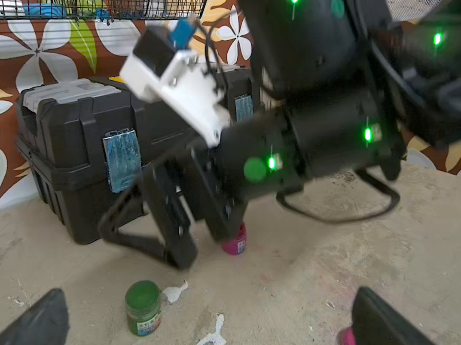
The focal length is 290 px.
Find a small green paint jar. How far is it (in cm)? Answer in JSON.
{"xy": [143, 307], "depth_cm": 27.1}
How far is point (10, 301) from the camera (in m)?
0.321
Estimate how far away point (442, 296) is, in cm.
31.9
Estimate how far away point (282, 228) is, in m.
0.426
